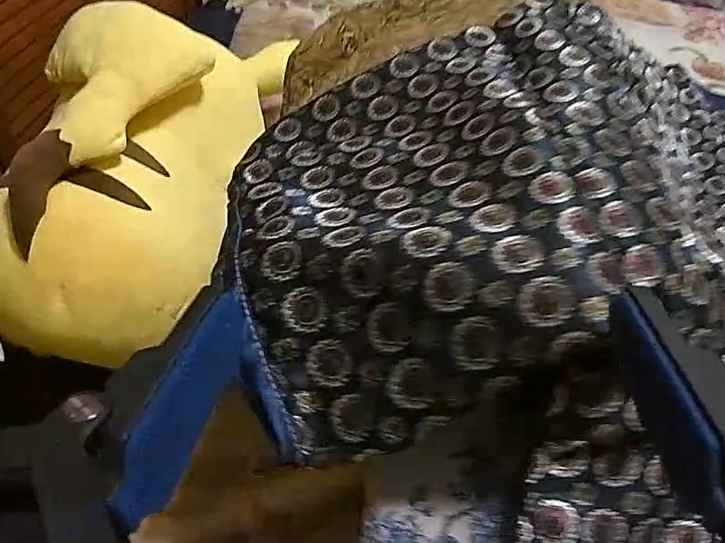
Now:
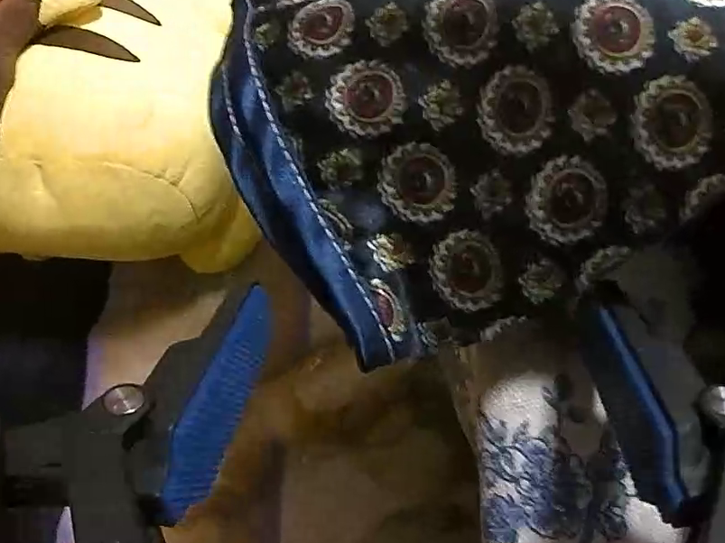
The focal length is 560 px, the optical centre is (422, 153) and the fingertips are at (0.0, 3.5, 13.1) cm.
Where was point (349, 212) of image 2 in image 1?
[287, 375]
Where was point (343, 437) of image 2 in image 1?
[292, 537]
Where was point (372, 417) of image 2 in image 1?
[314, 526]
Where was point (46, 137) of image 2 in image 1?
[68, 262]
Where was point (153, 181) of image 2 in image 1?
[154, 312]
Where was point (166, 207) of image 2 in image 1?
[162, 333]
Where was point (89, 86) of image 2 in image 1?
[107, 226]
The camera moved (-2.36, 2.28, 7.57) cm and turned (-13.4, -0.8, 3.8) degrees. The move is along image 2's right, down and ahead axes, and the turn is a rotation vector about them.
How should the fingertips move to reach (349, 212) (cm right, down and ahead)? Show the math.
Match in image 1: (287, 375)
Lens distortion: too large to triangulate
Estimated depth ≈ 10.7 cm
Right of the camera = (x - centre x) × depth / focal length = (349 - 422) × 10.7 / 560 = -1.4 cm
Down from the camera = (y - centre y) × depth / focal length = (212 - 153) × 10.7 / 560 = 1.1 cm
Offset = (right, down, depth) - fingertips = (-1.4, 1.1, 10.7) - (0.0, 3.5, 13.1) = (-1.4, -2.4, -2.4) cm
Between the fingers? no
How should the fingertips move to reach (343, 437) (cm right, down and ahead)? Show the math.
Match in image 1: (292, 537)
Lens distortion: too large to triangulate
Estimated depth ≈ 33.7 cm
Right of the camera ≈ -5.3 cm
Down from the camera ≈ 19.0 cm
Offset = (right, down, depth) - fingertips = (-5.3, 19.0, 33.7) - (0.0, 3.5, 13.1) = (-5.3, 15.5, 20.6) cm
Between the fingers? no
